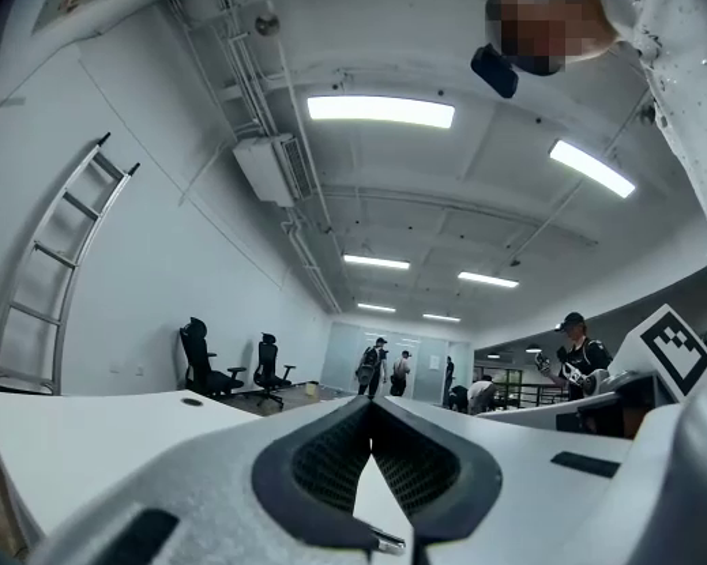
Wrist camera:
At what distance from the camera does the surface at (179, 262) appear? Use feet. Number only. 5.9
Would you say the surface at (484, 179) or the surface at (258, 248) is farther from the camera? surface at (258, 248)
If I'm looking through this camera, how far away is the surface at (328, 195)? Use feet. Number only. 10.3
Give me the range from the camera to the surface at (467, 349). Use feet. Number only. 18.1
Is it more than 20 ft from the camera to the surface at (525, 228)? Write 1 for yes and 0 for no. 0
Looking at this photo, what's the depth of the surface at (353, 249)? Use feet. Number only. 16.1
